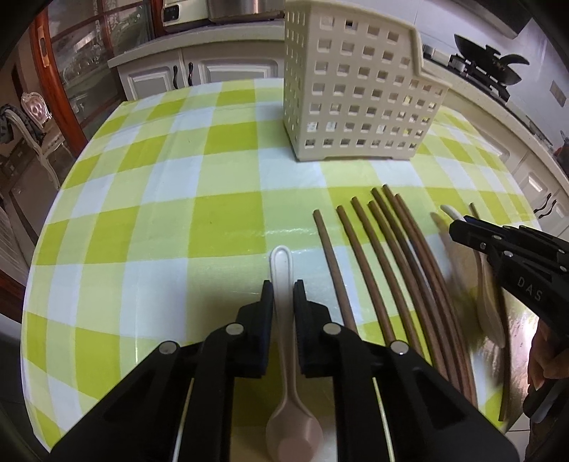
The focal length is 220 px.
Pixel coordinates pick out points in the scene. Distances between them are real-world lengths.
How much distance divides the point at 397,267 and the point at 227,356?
13.4cm

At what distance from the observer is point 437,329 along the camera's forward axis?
0.120 m

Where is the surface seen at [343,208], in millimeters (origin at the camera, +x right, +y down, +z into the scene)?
(47, -20, 168)

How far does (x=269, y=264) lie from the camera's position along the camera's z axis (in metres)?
0.146

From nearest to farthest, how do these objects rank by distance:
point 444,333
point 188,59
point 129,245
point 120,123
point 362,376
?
point 362,376, point 444,333, point 129,245, point 120,123, point 188,59

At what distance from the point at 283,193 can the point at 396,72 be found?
14.0 cm

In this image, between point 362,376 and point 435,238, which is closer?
point 362,376

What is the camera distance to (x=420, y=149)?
0.232 m

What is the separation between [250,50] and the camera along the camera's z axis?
1.395 ft

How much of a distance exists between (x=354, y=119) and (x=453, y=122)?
365 millimetres

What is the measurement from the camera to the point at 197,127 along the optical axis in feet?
0.758

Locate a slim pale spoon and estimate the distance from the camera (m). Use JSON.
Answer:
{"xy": [285, 341], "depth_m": 0.114}

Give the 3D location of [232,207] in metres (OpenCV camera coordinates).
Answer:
(-0.040, -0.021, 0.169)

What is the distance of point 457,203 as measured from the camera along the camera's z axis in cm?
18.8

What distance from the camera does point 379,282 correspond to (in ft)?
0.464

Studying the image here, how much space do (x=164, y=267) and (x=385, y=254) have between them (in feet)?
0.529

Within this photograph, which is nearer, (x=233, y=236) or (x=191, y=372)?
(x=191, y=372)

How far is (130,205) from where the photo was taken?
0.168 meters
